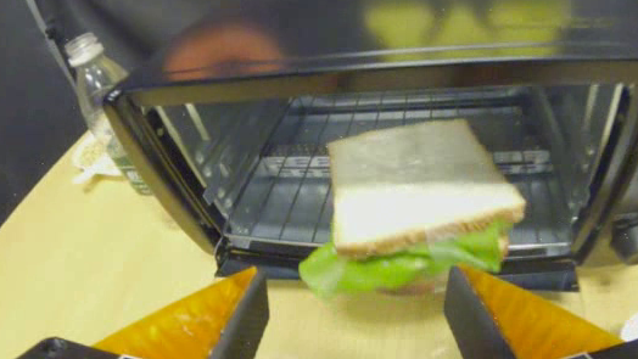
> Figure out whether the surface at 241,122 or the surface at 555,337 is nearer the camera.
Pretty sure it's the surface at 555,337.
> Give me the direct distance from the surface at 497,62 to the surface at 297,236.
Just about 7.8 inches.
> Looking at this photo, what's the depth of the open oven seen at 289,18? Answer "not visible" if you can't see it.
That's 9.2 inches.
